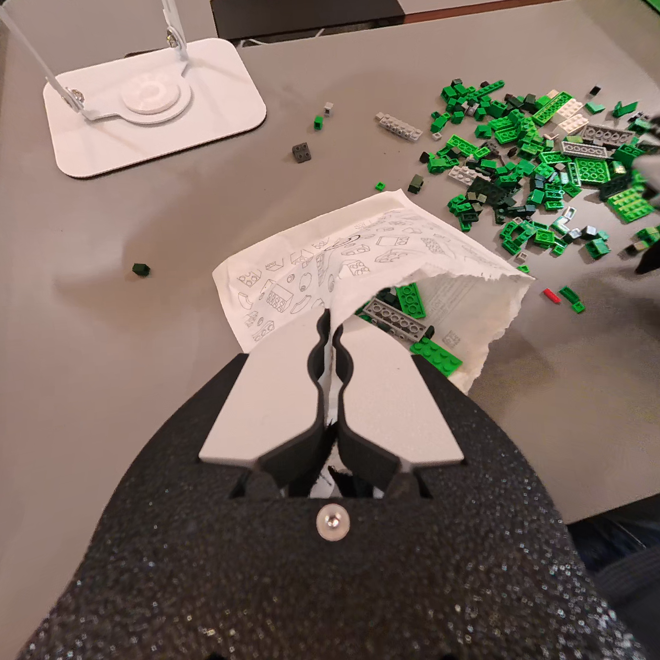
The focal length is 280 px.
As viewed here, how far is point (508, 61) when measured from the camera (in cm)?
35.5

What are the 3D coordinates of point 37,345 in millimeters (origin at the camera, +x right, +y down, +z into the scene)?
(-245, 13, 232)

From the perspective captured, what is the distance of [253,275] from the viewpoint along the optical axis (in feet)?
0.77

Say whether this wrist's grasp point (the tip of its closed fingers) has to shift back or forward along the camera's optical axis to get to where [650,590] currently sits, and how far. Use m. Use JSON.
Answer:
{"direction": "forward", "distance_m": 0.078}

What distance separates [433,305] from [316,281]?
0.276 ft

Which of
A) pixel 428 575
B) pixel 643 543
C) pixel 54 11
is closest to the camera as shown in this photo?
pixel 428 575

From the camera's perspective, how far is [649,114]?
0.33 meters

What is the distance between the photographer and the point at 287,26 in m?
0.37

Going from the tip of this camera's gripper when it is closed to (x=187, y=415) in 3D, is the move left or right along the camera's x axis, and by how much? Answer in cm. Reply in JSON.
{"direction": "left", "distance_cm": 3.9}

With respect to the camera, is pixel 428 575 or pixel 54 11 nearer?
pixel 428 575

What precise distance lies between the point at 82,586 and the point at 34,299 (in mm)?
305

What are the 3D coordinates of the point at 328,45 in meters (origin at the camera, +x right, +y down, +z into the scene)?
(-0.002, -0.369, 0.359)

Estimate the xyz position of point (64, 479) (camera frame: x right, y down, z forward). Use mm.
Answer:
(-193, 109, 202)

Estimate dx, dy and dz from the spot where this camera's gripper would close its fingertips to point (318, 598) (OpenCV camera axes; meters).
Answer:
(-0.002, 0.049, -0.103)

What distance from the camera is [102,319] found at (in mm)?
240

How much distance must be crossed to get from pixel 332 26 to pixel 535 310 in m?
0.45

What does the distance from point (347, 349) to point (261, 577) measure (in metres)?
0.07

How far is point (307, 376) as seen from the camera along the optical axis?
87 millimetres

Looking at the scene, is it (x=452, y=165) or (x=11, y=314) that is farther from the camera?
(x=452, y=165)

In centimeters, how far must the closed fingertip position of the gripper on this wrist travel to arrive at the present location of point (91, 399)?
21.4

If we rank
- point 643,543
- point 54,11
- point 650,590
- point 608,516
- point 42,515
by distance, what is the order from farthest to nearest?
1. point 54,11
2. point 608,516
3. point 643,543
4. point 650,590
5. point 42,515

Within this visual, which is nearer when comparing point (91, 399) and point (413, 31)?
point (91, 399)

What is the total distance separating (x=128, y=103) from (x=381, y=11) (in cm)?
35.9

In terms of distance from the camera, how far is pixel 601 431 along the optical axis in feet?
0.71

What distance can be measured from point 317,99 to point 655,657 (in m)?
0.56

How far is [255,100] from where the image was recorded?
1.052 ft

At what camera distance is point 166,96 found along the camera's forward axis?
12.14 inches
